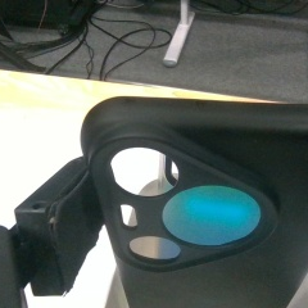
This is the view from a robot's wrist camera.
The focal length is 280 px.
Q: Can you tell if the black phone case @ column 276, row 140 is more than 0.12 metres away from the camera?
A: No.
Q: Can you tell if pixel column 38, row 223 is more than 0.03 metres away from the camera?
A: Yes.
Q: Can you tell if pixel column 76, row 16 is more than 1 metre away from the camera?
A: Yes.
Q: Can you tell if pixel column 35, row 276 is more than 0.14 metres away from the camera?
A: No.
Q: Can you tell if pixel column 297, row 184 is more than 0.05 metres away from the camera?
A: Yes.
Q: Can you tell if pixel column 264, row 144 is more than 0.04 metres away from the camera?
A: Yes.
